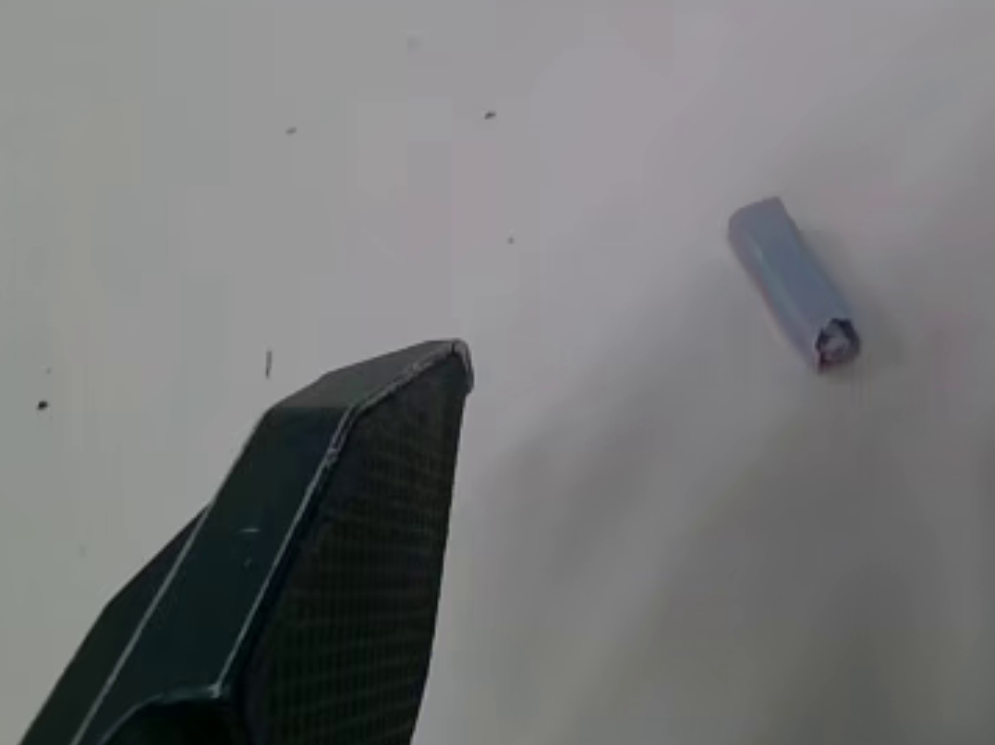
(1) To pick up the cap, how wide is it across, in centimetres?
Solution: About 1.1 cm
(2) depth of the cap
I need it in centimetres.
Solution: About 16.8 cm
